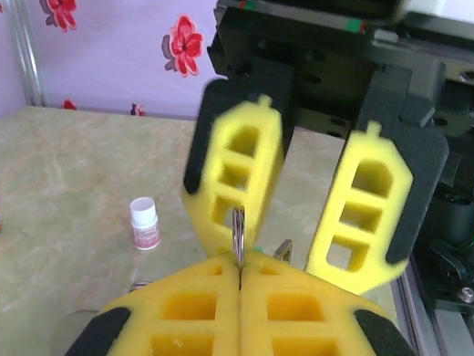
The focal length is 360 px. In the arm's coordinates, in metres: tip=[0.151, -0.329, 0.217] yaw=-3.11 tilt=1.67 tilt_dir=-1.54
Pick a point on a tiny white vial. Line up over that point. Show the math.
Tiny white vial: at (144, 222)
Where the gripper would land: (240, 248)
Gap right in the image ≈ -0.101 m
Gap up in the image ≈ 0.227 m
Image right, in the arm's axes = (cos(yaw), sin(yaw)) = (cos(-3.11), sin(-3.11)) = (-1.000, -0.032)
Image up, in the arm's axes = (-sin(yaw), cos(yaw)) = (0.032, -1.000)
Move = gap right × image right + gap up × image up = -0.101 × (-1.000, -0.032) + 0.227 × (0.032, -1.000) = (0.108, -0.224) m
Target = tip + move = (0.151, -0.329) + (0.108, -0.224) = (0.259, -0.553) m
Length of the move = √(0.108² + (-0.224)²) = 0.249 m
Already lined up (within 0.02 m)? 0.249 ≥ 0.02, so no
